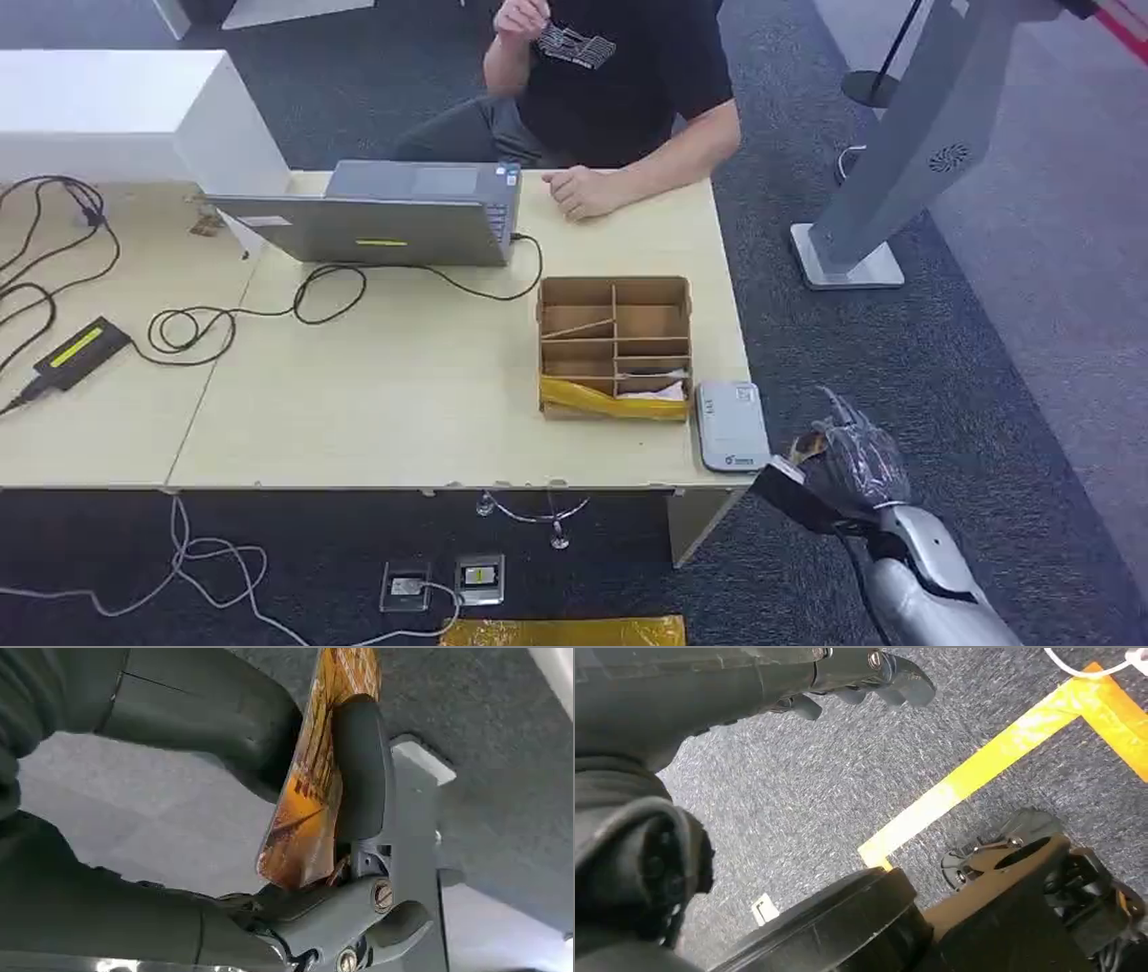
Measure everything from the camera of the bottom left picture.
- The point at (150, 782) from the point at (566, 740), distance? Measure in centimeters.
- 136cm
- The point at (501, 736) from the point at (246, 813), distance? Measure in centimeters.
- 98cm
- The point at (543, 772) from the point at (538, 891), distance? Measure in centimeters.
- 132cm
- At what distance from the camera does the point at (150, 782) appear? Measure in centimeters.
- 163cm
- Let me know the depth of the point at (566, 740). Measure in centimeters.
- 127cm
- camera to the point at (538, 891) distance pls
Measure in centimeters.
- 245cm
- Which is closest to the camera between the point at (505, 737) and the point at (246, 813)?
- the point at (505, 737)
